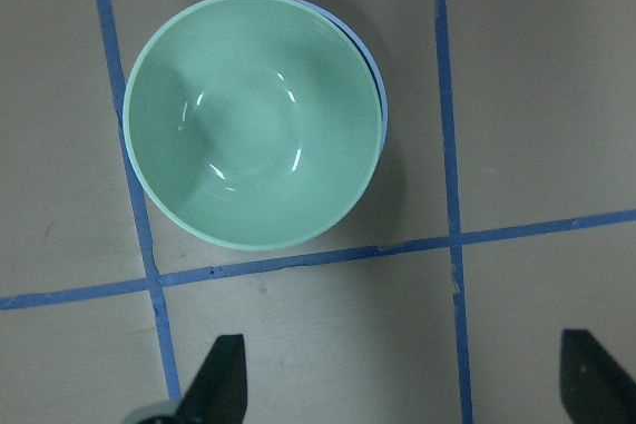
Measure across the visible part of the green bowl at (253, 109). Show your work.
Physical span ≈ 15.1 cm
Edge pixels: (124, 121), (381, 121)
Span in pixels = 381 - 124 = 257 px
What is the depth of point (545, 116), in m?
0.412
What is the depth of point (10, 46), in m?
0.363
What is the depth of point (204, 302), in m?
0.408
